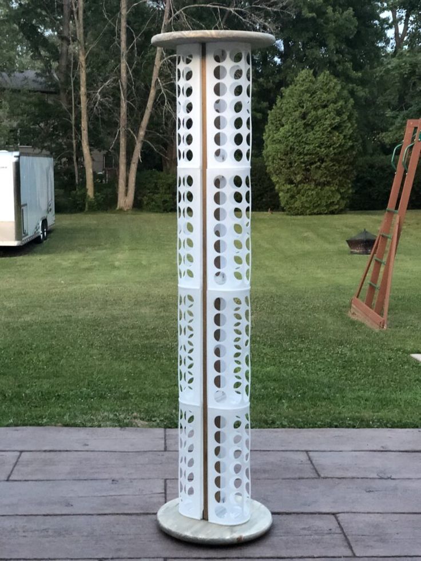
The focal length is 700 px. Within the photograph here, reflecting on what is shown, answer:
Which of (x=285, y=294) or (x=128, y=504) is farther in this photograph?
(x=285, y=294)

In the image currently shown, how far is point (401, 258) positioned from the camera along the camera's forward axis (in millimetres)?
14961

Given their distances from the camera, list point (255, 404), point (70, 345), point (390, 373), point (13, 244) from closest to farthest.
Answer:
point (255, 404) → point (390, 373) → point (70, 345) → point (13, 244)

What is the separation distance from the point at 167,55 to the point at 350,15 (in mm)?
8102

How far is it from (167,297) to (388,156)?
21.3 meters

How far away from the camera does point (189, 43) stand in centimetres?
268

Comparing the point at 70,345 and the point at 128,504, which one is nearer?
the point at 128,504

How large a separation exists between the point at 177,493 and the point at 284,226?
60.1 feet

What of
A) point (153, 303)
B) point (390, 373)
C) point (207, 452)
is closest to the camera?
point (207, 452)

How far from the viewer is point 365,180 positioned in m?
27.7

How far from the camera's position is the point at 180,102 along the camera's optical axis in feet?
9.17

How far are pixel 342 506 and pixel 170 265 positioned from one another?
10.8 meters

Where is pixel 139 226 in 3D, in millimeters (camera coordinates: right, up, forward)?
(-2179, 1659, 21516)

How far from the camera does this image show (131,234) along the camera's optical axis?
773 inches

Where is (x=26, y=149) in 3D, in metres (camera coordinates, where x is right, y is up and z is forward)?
(-8.28, 5.88, 31.30)

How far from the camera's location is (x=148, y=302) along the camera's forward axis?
9.45 metres

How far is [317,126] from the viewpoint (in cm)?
2364

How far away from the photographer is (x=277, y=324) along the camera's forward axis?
7.74 metres

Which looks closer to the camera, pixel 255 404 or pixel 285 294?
pixel 255 404

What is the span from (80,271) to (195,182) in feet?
34.7

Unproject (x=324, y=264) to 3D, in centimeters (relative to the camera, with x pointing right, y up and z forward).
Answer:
(228, 32, 1393)

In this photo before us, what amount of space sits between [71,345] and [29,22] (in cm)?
2949

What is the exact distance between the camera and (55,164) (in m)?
31.2
